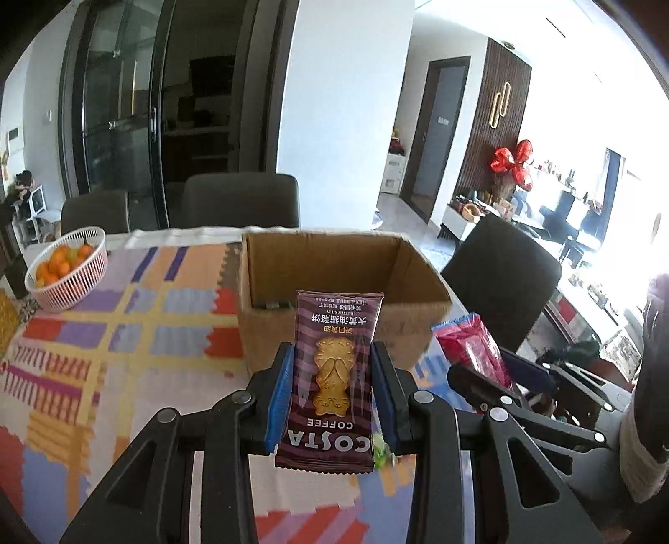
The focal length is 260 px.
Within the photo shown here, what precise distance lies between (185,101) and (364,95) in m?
2.928

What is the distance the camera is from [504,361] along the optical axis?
14.8 cm

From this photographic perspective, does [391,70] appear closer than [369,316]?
No

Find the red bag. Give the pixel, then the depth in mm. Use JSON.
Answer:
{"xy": [473, 347], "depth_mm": 144}

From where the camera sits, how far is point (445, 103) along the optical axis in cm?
250.0

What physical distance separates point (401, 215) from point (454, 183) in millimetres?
825

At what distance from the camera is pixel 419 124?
9.318ft

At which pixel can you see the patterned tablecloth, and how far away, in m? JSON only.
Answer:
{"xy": [126, 327], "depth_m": 0.334}

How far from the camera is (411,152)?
310.3 centimetres

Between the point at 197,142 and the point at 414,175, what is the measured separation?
117.59 inches

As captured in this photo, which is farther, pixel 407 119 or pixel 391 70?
pixel 407 119

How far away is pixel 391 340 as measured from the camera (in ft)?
0.923

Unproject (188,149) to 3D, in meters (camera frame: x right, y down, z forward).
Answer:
(-1.820, -1.723, 2.571)

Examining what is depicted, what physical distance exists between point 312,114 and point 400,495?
4.661 ft

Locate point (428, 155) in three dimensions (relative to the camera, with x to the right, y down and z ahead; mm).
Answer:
(1350, -1795, 3058)

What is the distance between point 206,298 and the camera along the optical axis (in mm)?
423

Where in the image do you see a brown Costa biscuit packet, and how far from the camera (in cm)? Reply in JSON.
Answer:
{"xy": [333, 377], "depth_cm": 10.8}

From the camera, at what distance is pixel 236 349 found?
35.4 centimetres

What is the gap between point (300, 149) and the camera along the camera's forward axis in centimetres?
120.3

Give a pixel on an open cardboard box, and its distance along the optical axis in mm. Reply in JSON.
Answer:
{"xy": [343, 268], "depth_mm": 386}

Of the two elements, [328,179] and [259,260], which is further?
[328,179]
